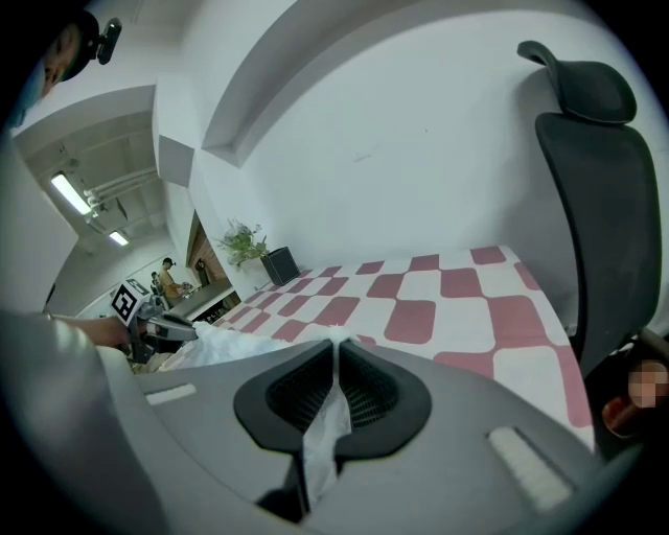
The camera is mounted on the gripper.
**Can you tell how far point [284, 319] is from the camera?**
approximately 340 mm

**From the viewpoint of this shot, is point [441, 180] under 500 mm away?**
yes

**Looking at this photo, what's the depth of point [258, 275]?**
approximately 716 mm

**Okay, point [375, 272] versus point [197, 195]: which one's closer to the camera?**
point [375, 272]

**Estimate how far from the lens point [393, 270] is.**
approximately 360 mm

